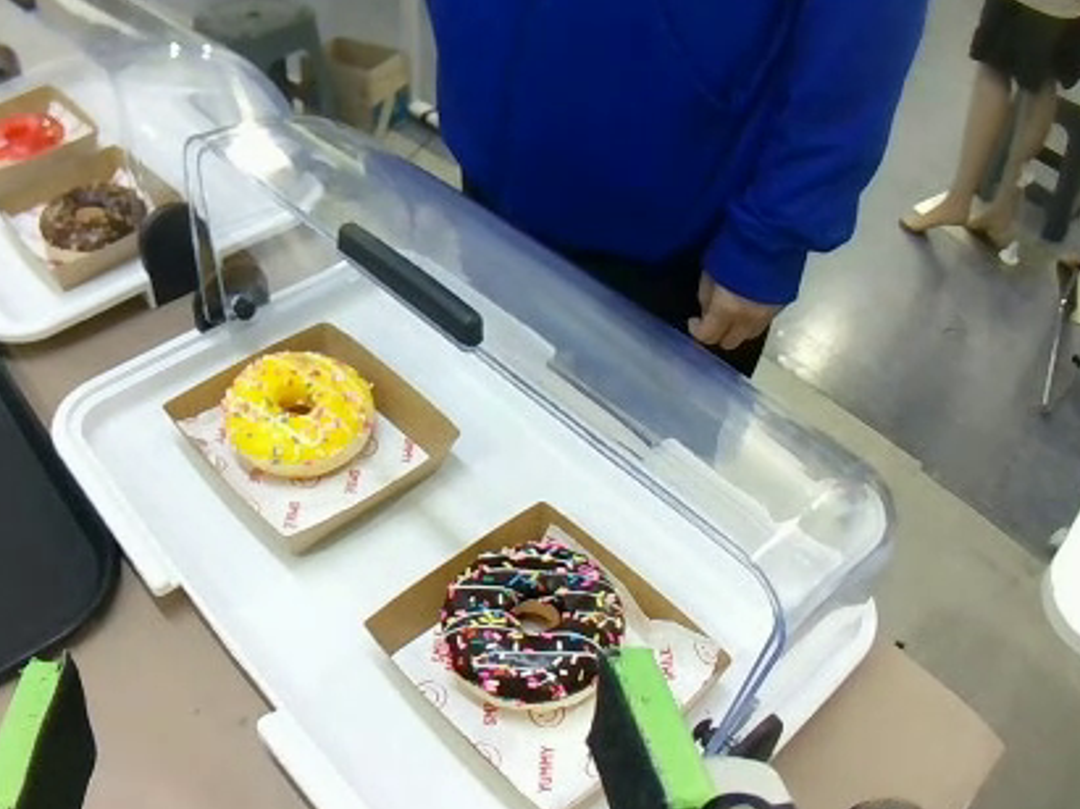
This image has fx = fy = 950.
Question: Give your best guess for how wide the yellow donut at pixel (x=298, y=408) is. Roughly is fine.
Answer: 9 cm.

